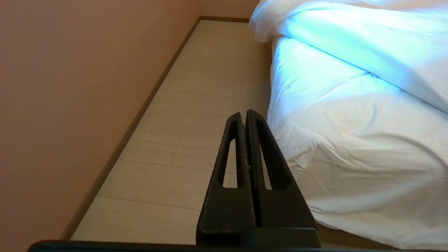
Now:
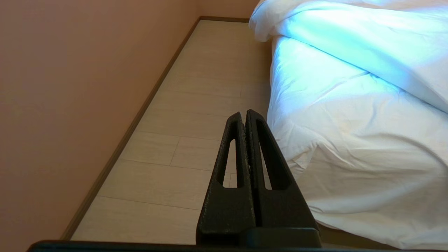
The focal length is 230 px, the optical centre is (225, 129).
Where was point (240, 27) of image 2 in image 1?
[240, 27]
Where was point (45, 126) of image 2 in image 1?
[45, 126]
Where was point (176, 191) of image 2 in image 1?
[176, 191]
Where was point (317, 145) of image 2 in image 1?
[318, 145]
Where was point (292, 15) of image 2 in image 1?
[292, 15]
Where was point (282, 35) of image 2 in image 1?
[282, 35]
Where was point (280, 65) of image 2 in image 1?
[280, 65]
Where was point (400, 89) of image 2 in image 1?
[400, 89]
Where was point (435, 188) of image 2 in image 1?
[436, 188]
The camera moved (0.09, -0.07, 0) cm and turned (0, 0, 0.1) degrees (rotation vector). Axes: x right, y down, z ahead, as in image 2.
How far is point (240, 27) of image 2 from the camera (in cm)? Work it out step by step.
Match in image 1: (240, 27)
Lens distortion: small
Corrected for the turn = (240, 27) rotated by (0, 0, -0.1) degrees = (240, 27)
Disparity in x = 240 − 240 = 0 px, too small to triangulate
Depth ≈ 224.6 cm
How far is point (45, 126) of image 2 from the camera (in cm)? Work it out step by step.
Match in image 1: (45, 126)
Lens distortion: small
Corrected for the turn = (45, 126) rotated by (0, 0, -0.1) degrees = (45, 126)
Disparity in x = 45 − 45 = 0 px, too small to triangulate
Depth ≈ 68.1 cm
